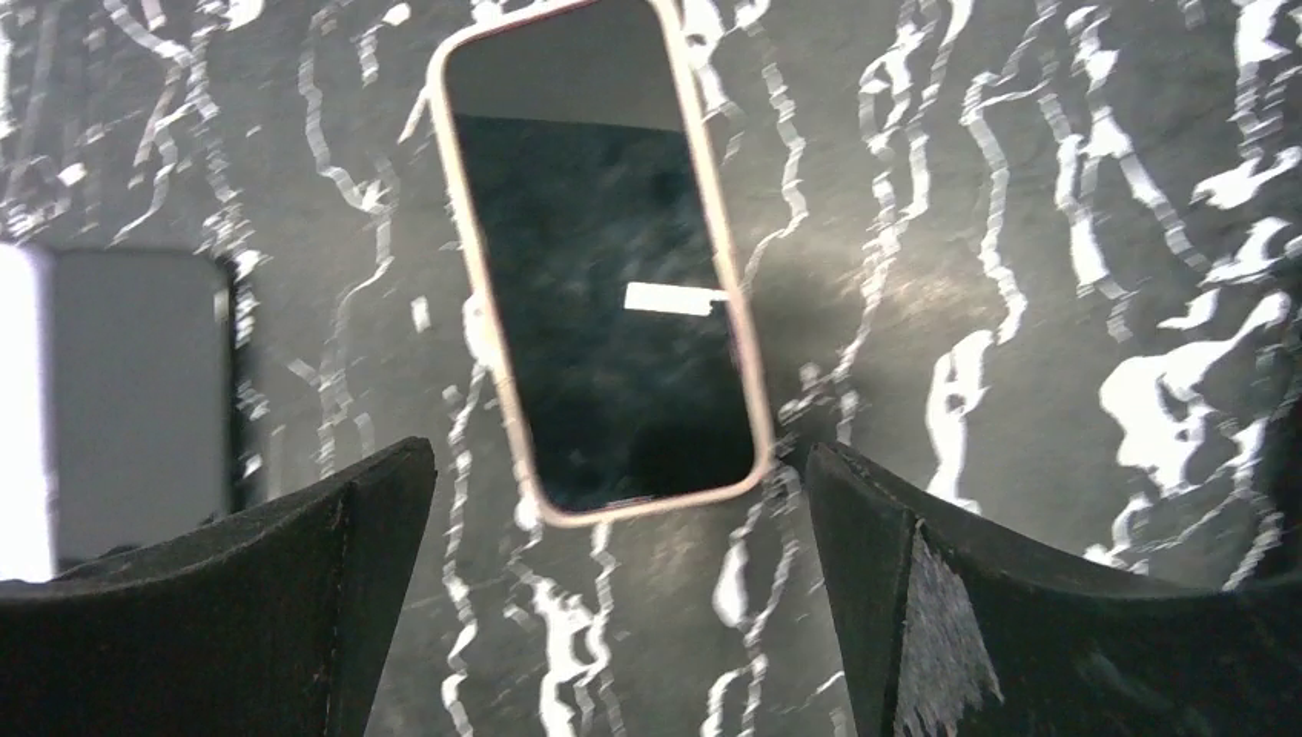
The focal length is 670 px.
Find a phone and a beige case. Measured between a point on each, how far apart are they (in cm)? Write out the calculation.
Phone: at (571, 134), depth ~ 19.5 cm
Beige case: at (553, 515), depth ~ 20.3 cm
Gap in the image plane ~ 11.3 cm
Depth gap = 20.3 - 19.5 = 0.8 cm
Total distance = sqrt(gap in the image plane**2 + depth gap**2) = sqrt(11.3**2 + 0.8**2) = 11.3 cm
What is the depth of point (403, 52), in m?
0.210
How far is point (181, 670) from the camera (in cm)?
6.9
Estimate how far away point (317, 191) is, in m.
0.220
